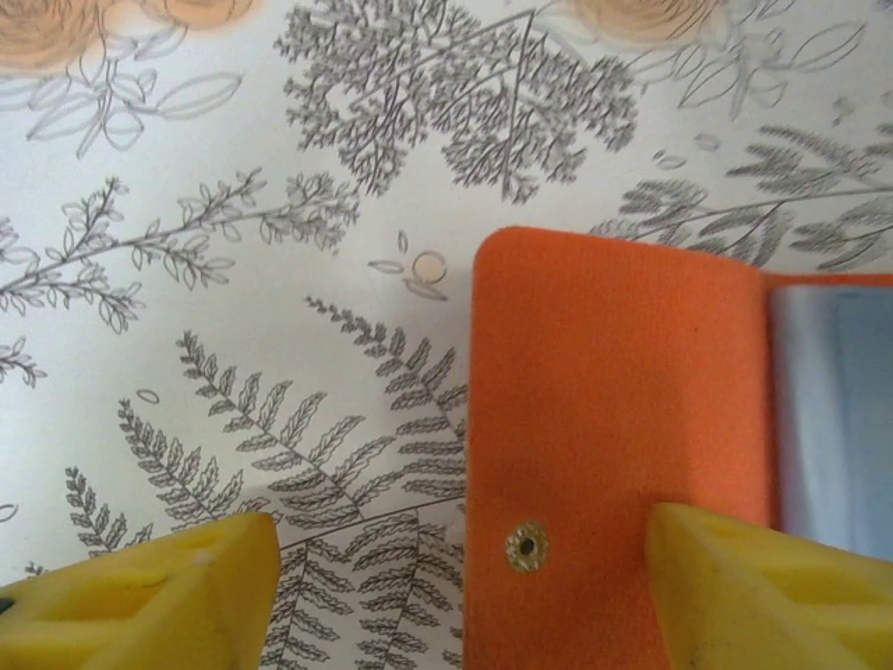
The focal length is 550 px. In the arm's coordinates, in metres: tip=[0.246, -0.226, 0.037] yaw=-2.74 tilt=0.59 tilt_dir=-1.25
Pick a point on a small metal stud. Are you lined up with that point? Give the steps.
Small metal stud: pixel (528, 543)
Spot straight below the gripper: (461, 534)
Offset right in the image: about 0.011 m
Offset up in the image: about -0.002 m
Image right, in the arm's axes = (cos(yaw), sin(yaw)) = (cos(-2.74), sin(-2.74)) = (-0.920, -0.391)
Image up, in the arm's axes = (-sin(yaw), cos(yaw)) = (0.391, -0.920)
Move = offset right * image right + offset up * image up = 0.011 * (-0.920, -0.391) + (-0.002) * (0.391, -0.920) = (-0.011, -0.002) m
Target = tip + move = (0.246, -0.226) + (-0.011, -0.002) = (0.235, -0.228) m
Length of the move = sqrt((-0.011)^2 + (-0.002)^2) = 0.011 m
Lined up (within 0.02 m)? 0.011 < 0.02, so yes
